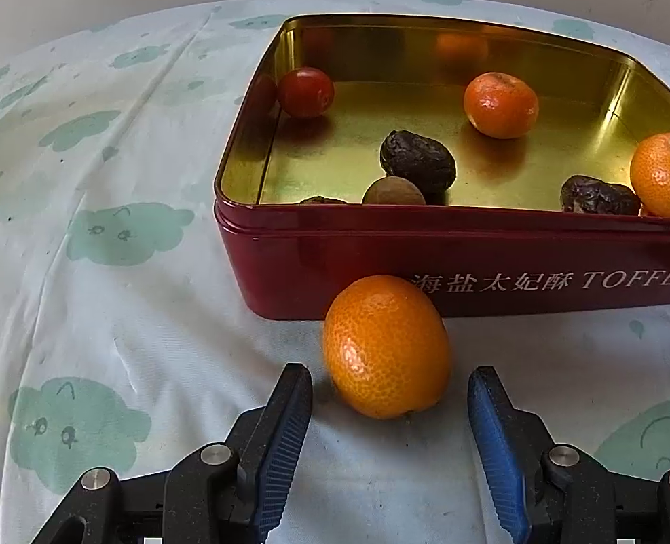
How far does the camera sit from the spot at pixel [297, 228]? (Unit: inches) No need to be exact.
4 inches

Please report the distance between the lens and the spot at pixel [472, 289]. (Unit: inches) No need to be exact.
5 inches

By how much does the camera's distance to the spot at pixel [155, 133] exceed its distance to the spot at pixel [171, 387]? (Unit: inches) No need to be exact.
4 inches

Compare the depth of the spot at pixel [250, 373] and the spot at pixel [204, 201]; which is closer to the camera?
the spot at pixel [250, 373]

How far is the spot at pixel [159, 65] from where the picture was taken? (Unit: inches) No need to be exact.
12 inches

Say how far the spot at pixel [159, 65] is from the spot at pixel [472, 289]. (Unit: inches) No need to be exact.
12 inches

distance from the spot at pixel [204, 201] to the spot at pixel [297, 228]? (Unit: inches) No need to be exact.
4 inches

